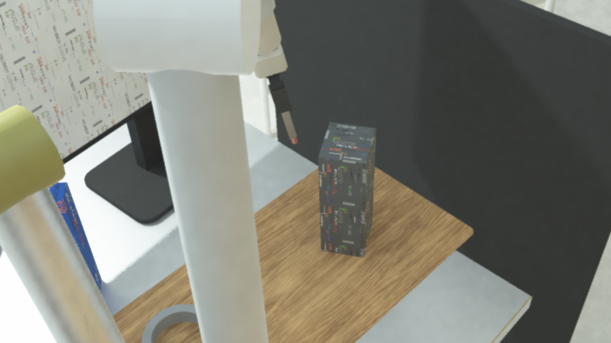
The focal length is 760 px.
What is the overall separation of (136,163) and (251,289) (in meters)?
0.686

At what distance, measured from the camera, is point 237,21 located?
44.0cm

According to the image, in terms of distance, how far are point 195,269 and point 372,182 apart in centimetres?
52.6

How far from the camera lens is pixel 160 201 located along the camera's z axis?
121.4 cm

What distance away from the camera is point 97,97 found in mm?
1092

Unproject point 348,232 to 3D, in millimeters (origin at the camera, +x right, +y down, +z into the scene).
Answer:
(63, 89, 1096)

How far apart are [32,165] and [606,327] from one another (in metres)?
1.626

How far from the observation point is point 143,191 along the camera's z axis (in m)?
1.231

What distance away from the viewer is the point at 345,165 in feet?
3.288

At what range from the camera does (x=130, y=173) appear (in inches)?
49.74

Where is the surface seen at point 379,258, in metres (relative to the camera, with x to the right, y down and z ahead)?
(0.110, 0.130, 1.125)

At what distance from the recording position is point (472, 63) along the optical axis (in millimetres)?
1237

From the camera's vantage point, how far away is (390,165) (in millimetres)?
1545

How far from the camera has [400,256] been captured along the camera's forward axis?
1.127 m

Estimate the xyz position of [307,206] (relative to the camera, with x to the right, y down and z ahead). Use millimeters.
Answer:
(3, 55, 1207)
